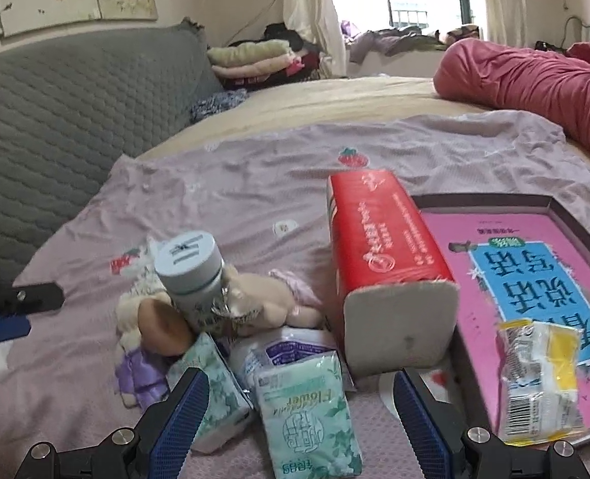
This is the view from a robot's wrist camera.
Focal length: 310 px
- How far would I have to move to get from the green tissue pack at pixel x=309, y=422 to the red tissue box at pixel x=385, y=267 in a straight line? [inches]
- 4.0 inches
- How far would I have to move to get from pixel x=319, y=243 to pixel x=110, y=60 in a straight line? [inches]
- 43.0 inches
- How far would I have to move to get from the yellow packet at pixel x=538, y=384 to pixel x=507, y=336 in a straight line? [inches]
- 2.1 inches
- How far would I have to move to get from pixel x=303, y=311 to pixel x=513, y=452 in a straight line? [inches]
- 7.4 inches
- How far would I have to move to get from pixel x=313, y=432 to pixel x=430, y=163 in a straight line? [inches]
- 18.9 inches
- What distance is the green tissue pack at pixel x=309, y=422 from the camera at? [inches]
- 6.0 inches
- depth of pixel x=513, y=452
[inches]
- 2.2 inches
